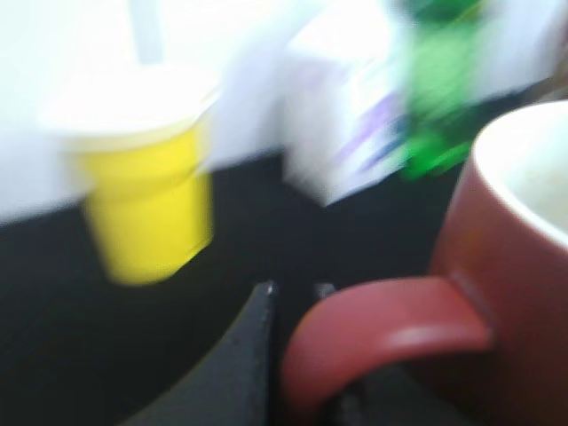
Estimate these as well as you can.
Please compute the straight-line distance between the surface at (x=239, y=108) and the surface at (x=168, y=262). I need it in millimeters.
~143 mm

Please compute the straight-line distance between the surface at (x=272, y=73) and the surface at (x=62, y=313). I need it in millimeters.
~209 mm

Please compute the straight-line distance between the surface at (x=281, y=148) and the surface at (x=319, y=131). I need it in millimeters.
~66 mm

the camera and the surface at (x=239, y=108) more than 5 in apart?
Yes

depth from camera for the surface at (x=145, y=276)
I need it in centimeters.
~20.9 cm

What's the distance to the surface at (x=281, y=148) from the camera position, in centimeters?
~33.8 cm

